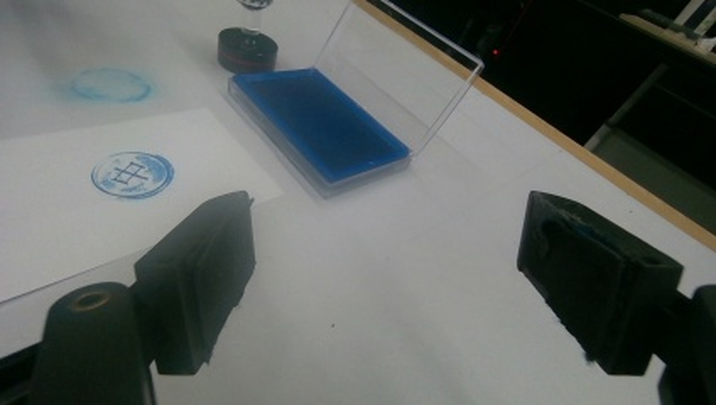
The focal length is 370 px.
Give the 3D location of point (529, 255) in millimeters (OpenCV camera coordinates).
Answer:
(43, 13, 92)

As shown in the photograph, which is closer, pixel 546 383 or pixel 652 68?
pixel 546 383

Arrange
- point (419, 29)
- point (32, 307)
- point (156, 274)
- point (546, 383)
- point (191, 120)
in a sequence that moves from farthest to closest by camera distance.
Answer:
point (419, 29) > point (191, 120) > point (546, 383) > point (32, 307) > point (156, 274)

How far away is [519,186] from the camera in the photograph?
333mm

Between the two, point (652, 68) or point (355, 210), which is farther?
point (652, 68)

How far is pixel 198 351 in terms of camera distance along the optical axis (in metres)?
0.067

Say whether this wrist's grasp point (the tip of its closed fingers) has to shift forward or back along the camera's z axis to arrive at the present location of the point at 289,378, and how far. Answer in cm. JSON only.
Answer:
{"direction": "forward", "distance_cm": 4.6}

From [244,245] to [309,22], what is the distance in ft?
1.477

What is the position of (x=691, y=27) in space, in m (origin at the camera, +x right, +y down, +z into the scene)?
(0.992, -0.518, 1.086)

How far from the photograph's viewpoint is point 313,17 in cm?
48.2

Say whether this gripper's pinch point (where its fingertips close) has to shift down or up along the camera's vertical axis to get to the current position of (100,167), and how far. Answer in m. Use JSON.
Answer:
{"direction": "up", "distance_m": 0.026}

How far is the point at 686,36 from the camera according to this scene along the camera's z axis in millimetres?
1075

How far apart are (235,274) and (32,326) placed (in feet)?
0.404

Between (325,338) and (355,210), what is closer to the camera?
(325,338)

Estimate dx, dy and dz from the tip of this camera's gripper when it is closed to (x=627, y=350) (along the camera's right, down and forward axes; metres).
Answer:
(0.042, 0.021, -0.044)

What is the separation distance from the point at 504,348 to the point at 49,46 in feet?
1.241

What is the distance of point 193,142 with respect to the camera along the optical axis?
0.247 m

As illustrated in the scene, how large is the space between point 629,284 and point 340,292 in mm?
148

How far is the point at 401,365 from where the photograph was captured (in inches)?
7.00

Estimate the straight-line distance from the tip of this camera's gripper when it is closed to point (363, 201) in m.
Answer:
0.143

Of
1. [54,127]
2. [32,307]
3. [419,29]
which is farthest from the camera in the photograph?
[419,29]

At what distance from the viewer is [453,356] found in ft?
0.621

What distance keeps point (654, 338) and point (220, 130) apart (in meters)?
0.261

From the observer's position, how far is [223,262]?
7.7 cm

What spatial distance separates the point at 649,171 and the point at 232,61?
67.00 inches

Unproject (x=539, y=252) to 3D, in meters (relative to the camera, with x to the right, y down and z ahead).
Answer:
(0.044, 0.012, 0.088)

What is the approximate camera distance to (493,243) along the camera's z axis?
0.868 ft
